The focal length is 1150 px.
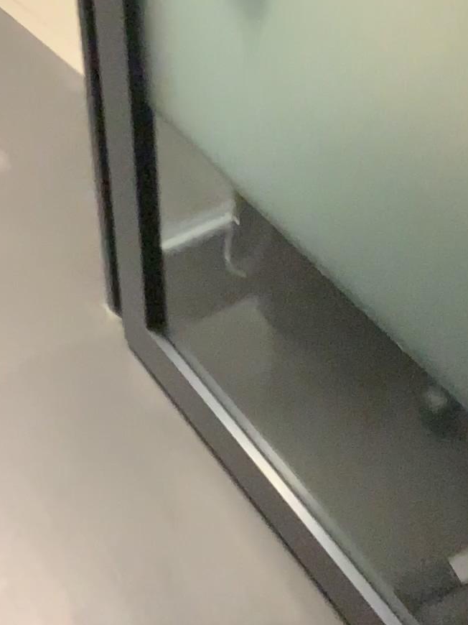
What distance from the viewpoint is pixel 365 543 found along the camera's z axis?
160cm

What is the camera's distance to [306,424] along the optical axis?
180cm

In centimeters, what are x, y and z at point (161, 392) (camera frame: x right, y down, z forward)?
(-12, 13, 182)

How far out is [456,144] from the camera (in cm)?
97

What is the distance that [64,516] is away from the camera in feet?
5.45

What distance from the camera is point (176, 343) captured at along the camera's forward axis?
1.89 m

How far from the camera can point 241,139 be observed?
52.2 inches

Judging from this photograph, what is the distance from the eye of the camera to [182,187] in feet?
7.27

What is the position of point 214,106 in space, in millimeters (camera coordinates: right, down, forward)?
(-22, -241, 1354)

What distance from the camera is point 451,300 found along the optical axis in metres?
1.06

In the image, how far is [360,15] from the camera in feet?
3.38

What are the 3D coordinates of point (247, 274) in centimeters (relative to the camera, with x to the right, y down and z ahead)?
(2, -6, 186)
